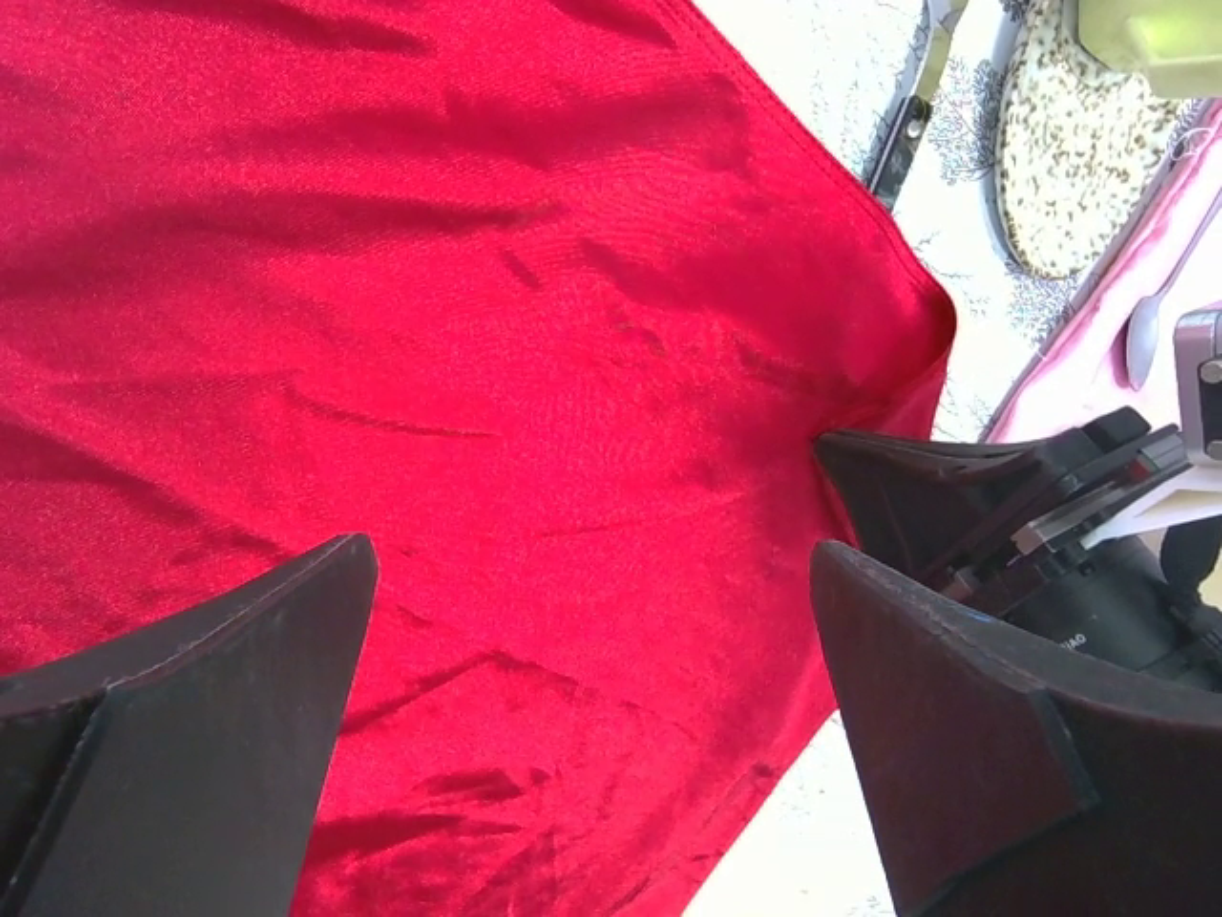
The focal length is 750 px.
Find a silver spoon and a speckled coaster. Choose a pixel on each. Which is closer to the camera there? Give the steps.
Silver spoon: pixel (1142, 323), depth ~ 39.4 cm
Speckled coaster: pixel (1083, 134), depth ~ 34.7 cm
Depths: 34.7 < 39.4
Closer to the camera: speckled coaster
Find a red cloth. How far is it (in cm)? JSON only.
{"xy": [499, 287], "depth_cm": 26.7}
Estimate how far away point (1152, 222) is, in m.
0.372
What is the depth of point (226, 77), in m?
0.218
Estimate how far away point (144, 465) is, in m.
0.238
